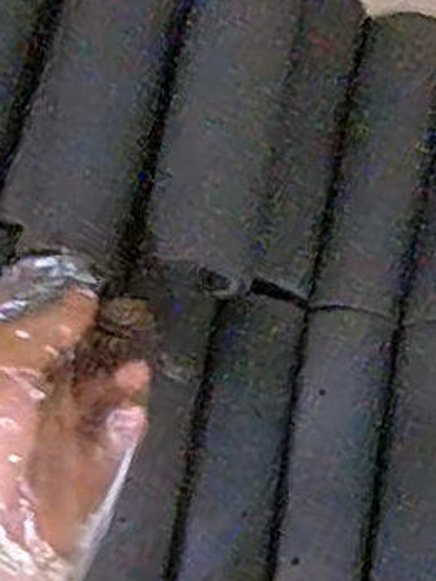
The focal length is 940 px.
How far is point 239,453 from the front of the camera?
1.558ft

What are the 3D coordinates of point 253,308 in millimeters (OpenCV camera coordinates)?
(18, 9, 489)

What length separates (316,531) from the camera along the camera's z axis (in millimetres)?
470

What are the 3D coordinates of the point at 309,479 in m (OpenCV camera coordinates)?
(0.046, 0.096, 0.475)

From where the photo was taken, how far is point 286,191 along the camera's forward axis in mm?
507

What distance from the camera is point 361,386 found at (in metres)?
0.491

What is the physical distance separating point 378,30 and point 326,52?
36mm

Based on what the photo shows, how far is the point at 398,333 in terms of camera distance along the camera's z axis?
501 mm

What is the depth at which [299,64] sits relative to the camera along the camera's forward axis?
1.697 feet

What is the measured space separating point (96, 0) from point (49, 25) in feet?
0.100

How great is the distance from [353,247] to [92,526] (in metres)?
0.215

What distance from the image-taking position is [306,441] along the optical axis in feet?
1.576

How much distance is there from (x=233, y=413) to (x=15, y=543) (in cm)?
16.2

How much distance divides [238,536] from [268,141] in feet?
0.676

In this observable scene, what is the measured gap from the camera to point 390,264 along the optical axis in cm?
51.2

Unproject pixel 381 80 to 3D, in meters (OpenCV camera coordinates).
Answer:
(0.089, -0.114, 0.533)

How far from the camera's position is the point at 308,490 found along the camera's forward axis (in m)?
0.474

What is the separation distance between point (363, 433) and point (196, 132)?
0.176 meters
